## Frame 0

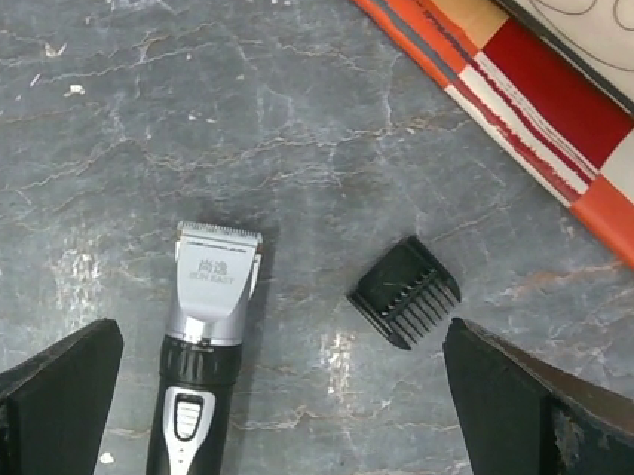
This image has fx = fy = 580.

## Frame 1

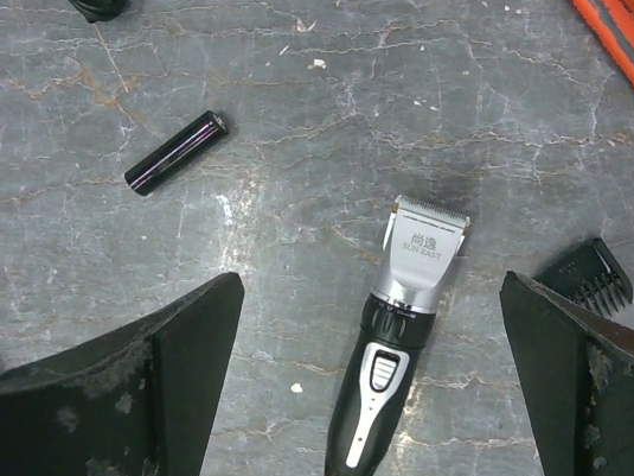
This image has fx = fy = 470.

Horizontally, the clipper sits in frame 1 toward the right.
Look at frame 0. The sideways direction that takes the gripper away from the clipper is right.
